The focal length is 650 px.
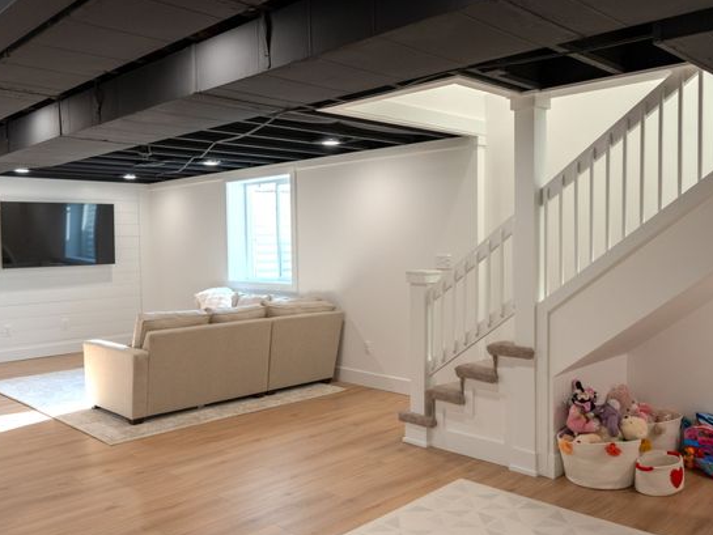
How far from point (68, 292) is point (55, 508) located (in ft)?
18.3

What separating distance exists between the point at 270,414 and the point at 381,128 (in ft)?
8.34

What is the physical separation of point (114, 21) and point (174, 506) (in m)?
2.60

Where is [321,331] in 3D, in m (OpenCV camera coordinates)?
(-0.34, 0.63, 6.33)

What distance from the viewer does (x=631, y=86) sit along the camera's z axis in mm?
4924

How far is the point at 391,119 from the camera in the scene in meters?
4.79

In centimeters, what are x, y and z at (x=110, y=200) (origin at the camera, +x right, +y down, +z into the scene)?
(-342, -93, 903)

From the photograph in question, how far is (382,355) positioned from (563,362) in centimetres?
270

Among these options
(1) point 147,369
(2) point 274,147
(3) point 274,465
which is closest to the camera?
(3) point 274,465

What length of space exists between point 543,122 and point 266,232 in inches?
180

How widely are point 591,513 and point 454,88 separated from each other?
331 cm

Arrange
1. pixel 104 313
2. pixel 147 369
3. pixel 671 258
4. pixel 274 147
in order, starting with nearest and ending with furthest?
pixel 671 258 < pixel 147 369 < pixel 274 147 < pixel 104 313

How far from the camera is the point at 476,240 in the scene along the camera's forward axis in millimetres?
5566

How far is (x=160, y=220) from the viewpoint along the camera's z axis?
30.5 feet

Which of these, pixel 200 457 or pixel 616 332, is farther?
pixel 200 457

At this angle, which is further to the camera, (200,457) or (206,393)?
(206,393)

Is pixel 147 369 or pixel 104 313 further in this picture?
pixel 104 313

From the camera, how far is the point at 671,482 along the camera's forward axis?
3618 mm

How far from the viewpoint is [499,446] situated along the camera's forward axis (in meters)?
4.14

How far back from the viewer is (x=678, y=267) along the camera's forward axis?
3.35 metres

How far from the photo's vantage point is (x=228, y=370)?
18.5 feet

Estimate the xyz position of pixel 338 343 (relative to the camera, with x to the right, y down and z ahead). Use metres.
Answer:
(-0.19, 0.77, 6.59)

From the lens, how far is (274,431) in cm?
500
